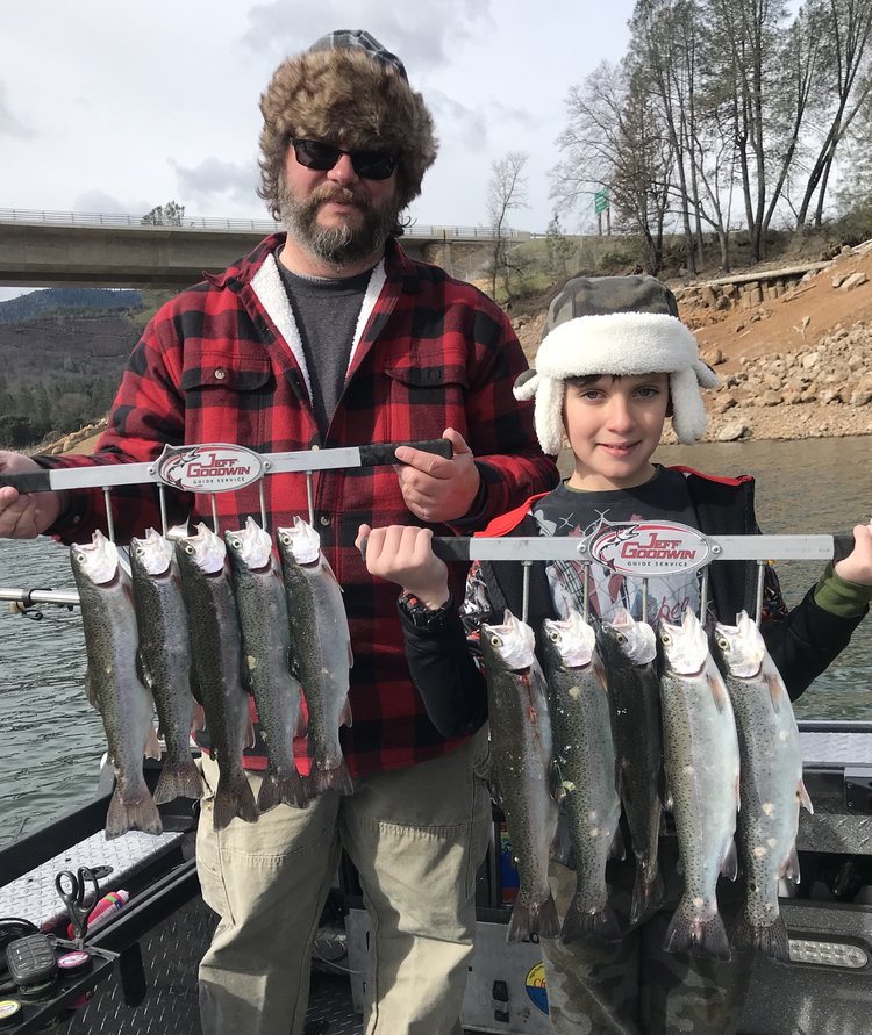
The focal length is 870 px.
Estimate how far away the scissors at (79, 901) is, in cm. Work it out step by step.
Edge pixels: (60, 871), (83, 943)
Real size across the view ≈ 26.8 cm
Apparent size = √((83 − 60)² + (943 − 871)²) = 76 px
Depth = focal length × real size / apparent size = 870 × 26.8 / 76 = 306.8 cm
